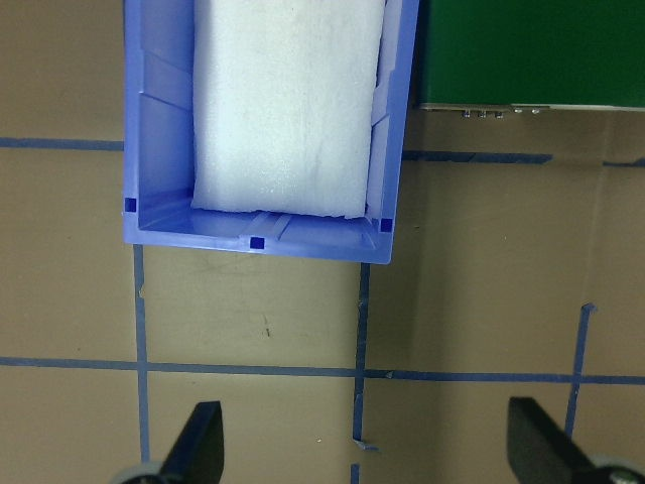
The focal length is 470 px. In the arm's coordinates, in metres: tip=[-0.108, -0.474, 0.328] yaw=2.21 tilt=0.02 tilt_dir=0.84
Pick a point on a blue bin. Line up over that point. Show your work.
Blue bin: pixel (159, 217)
Going straight down, the gripper lands at: (337, 254)
Gap right in the image ≈ -0.148 m
Gap up in the image ≈ 0.053 m
Image right, in the arm's axes = (cos(yaw), sin(yaw)) = (cos(2.21), sin(2.21)) = (-0.597, 0.803)
Image up, in the arm's axes = (-sin(yaw), cos(yaw)) = (-0.803, -0.597)
Move = gap right × image right + gap up × image up = -0.148 × (-0.597, 0.803) + 0.053 × (-0.803, -0.597) = (0.046, -0.150) m
Target = tip + move = (-0.108, -0.474) + (0.046, -0.150) = (-0.062, -0.624) m
Distance to move = √(0.046² + (-0.150)²) = 0.157 m
Already lined up (within 0.02 m)? 0.157 ≥ 0.02, so no
